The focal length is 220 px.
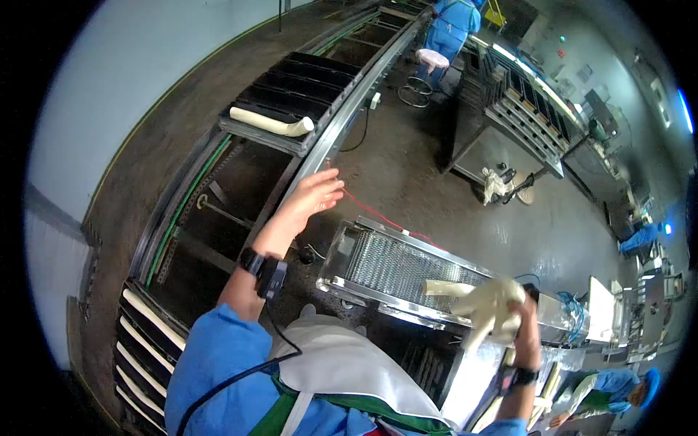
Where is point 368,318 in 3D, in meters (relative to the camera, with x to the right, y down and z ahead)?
(0.026, 0.658, 1.412)

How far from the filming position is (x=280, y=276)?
0.308 metres

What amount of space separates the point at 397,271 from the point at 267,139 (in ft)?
2.003

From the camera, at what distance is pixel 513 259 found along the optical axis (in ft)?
6.211

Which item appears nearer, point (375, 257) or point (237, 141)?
point (375, 257)

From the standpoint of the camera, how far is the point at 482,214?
6.241 ft

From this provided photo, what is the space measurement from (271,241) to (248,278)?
7.4 centimetres

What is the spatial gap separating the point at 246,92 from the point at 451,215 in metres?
1.763

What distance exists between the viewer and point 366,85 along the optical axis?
929 millimetres

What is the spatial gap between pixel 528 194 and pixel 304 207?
2.753 meters

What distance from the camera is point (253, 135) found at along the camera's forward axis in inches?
26.43

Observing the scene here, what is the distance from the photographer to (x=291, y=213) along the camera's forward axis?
0.344 meters

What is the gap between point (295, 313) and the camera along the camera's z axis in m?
1.237

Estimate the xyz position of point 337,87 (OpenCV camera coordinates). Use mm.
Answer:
(-111, -538, 781)

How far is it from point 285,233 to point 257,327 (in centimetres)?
16.1

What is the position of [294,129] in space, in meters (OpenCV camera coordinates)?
(-0.235, -0.308, 0.683)

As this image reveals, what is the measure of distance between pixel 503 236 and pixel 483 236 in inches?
10.90

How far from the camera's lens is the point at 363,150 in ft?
6.034

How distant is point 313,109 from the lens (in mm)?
728
